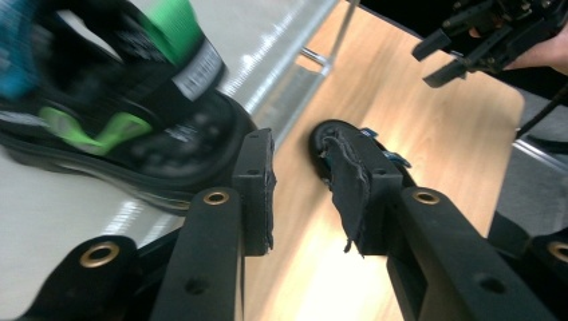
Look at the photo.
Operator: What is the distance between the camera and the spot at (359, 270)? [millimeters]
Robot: 347 mm
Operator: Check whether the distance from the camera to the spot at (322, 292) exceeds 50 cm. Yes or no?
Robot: No
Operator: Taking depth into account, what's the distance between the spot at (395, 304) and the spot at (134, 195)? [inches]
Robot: 12.3 in
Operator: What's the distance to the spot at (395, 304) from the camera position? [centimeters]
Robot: 33.6 cm
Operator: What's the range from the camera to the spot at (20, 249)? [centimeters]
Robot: 15.1 cm
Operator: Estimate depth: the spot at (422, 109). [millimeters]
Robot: 451 mm
